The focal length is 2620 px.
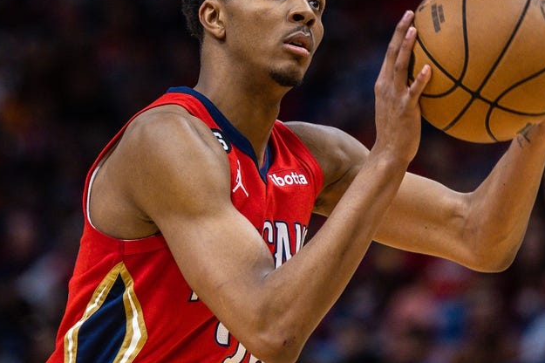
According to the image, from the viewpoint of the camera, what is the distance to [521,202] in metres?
8.00

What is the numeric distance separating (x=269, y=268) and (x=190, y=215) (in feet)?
1.08

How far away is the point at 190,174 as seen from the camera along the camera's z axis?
6.86m

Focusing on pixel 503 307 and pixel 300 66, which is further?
pixel 503 307

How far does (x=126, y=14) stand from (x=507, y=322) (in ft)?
33.9

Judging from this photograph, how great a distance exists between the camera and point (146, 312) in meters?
7.23

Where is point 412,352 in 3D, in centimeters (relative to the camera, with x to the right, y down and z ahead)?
(95, 115, 1764)

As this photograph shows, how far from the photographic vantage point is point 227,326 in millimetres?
6605

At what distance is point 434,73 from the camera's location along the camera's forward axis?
694 centimetres

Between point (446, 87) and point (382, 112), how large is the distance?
10.9 inches

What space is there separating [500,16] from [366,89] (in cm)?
1545

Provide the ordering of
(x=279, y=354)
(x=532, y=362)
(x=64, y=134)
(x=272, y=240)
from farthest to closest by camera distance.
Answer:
(x=64, y=134)
(x=532, y=362)
(x=272, y=240)
(x=279, y=354)

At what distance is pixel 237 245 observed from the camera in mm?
6605

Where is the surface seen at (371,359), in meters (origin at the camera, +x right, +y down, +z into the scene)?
(0.67, 1.20, 17.67)

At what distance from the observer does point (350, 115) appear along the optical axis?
72.5 feet

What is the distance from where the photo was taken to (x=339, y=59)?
24.0 meters

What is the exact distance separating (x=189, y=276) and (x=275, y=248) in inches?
34.7

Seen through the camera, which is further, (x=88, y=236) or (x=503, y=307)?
(x=503, y=307)

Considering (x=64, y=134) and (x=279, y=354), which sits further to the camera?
(x=64, y=134)

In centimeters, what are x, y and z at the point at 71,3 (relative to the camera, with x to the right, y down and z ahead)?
(-213, -188, 2768)

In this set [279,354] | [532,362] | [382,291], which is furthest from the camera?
[382,291]

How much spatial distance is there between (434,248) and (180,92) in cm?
117

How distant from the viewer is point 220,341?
24.1 feet
